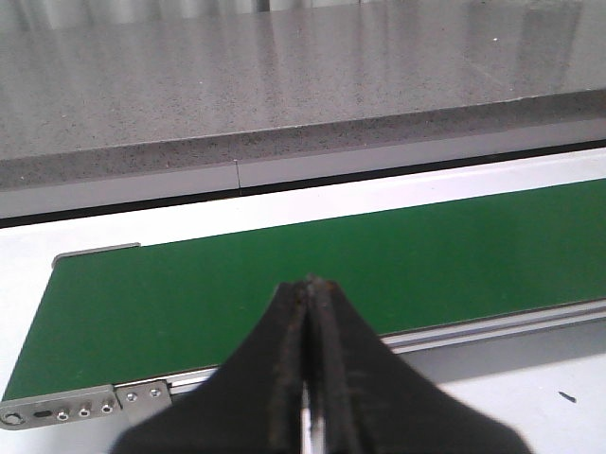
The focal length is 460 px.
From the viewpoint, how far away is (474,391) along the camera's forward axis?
37.5 cm

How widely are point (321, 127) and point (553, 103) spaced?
30.4 centimetres

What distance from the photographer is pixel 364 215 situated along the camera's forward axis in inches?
18.17

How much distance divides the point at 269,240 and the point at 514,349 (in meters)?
0.236

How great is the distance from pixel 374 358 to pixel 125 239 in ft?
1.742

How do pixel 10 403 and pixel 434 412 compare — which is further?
pixel 10 403

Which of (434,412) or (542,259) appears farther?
(542,259)

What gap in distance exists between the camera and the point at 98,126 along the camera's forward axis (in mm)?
599

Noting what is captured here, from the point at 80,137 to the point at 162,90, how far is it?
6.33 inches

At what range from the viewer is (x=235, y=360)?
8.0 cm

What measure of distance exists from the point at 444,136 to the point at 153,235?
0.393 metres

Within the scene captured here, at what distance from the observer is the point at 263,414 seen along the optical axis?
6.4cm

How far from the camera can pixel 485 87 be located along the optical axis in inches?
25.16

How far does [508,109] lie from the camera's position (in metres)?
0.602

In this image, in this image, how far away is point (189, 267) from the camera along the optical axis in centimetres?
41.3

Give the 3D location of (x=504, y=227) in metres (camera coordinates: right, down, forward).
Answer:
(0.185, 0.020, 0.431)

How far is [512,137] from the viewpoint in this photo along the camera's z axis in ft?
2.088

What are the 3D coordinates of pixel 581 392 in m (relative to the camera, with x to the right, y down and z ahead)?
(0.218, 0.147, 0.367)

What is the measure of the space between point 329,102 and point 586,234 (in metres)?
0.345

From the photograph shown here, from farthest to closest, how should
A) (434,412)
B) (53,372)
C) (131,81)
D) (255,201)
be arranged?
(131,81) > (255,201) > (53,372) > (434,412)

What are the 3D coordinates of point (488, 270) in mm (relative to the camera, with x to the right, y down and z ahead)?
(153, 53, 388)

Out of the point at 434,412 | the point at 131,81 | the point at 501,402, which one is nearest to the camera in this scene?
the point at 434,412

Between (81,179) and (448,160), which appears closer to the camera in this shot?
(81,179)
